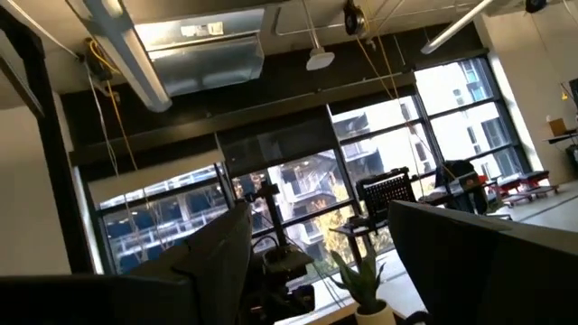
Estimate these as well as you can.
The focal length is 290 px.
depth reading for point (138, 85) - 2.54 meters
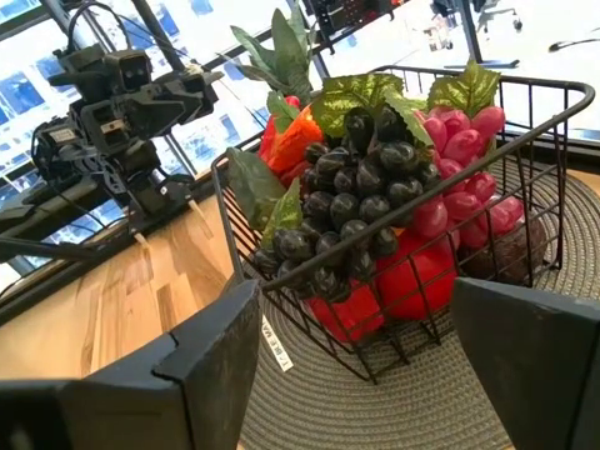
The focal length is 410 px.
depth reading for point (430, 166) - 0.23 meters
